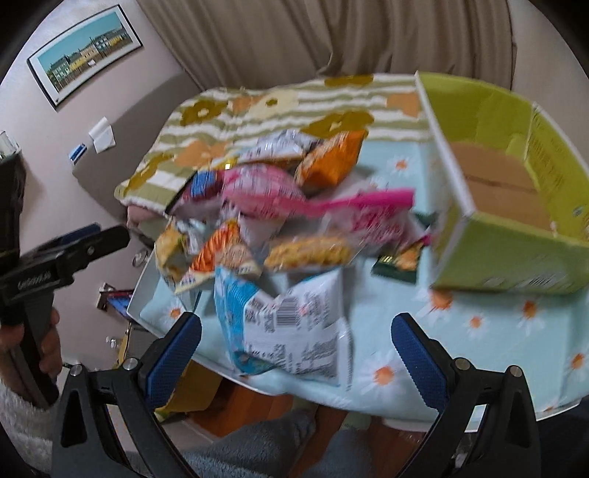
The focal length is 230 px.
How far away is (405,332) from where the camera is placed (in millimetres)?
98

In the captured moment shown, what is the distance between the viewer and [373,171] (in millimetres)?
323

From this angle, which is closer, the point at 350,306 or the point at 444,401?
the point at 444,401

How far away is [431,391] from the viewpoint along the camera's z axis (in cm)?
6.6

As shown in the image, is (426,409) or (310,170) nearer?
(426,409)

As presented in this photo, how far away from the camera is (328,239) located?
0.202m

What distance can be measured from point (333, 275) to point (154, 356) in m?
0.149

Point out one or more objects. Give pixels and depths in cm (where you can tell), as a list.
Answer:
- light-blue packet (291, 323): 16.9 cm
- green cardboard box (515, 205)

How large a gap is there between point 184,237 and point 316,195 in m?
0.178

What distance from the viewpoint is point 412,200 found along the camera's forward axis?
0.587 feet

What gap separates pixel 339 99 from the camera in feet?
2.822

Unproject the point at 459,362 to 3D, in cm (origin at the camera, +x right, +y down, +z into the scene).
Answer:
(6.6, 4.5, 6.4)

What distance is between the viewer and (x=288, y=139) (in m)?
0.317

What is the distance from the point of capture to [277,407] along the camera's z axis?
825 mm

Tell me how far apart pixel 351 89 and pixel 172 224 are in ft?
3.495

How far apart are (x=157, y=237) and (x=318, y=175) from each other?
42.71 inches

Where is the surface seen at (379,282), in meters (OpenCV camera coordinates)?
(0.093, 0.034, 0.237)
